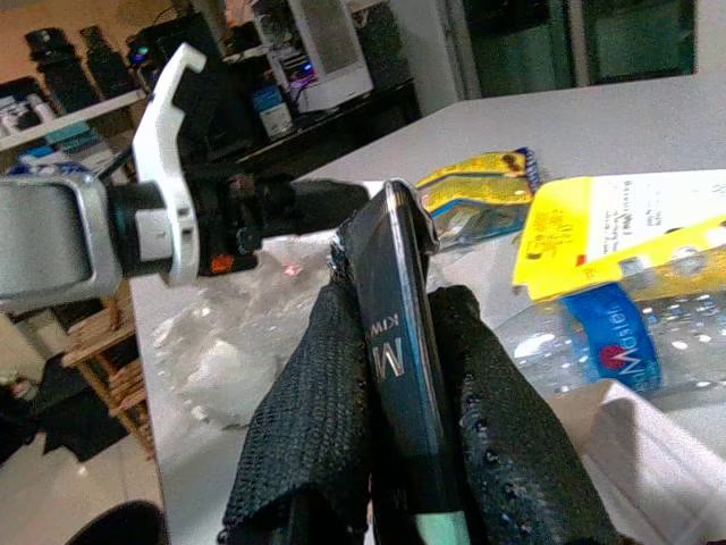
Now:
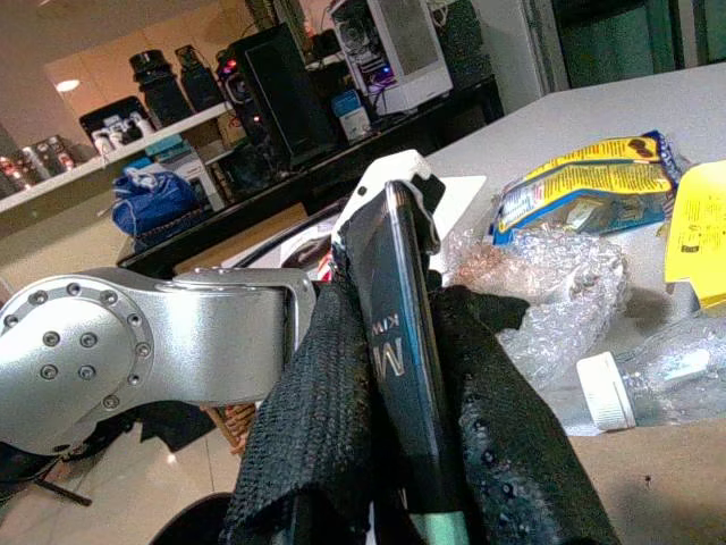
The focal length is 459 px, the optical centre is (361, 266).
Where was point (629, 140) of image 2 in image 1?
[502, 155]
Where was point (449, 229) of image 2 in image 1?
hidden
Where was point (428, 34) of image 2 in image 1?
[348, 35]
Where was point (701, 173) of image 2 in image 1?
[551, 189]
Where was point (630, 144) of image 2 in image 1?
[502, 159]
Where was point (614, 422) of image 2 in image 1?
hidden
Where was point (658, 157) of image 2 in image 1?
[524, 171]
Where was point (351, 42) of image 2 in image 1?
[272, 36]
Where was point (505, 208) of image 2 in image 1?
hidden
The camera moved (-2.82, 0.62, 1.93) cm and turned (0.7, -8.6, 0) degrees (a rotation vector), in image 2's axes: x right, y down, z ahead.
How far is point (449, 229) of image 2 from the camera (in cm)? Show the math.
In image 1: hidden, so can't triangulate
Depth by eye ≈ 41.1 cm
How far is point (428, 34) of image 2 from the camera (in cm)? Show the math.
In image 1: (348, 35)
Lens distortion: small
Without the rotation = (348, 35) rotated by (-0.7, 8.6, 0) degrees = (417, 40)
Parallax in x = 417 - 428 = -11 px
Pixels from centre = 417 - 361 = 56 px
Depth = (focal length * move right - pixels from centre * move ahead) / parallax = (459 * (-2.82) - 56 * 1.93) / (-11) = (-1294.38 - 108.08) / (-11) = -1402.46 / (-11) = 127.5 cm
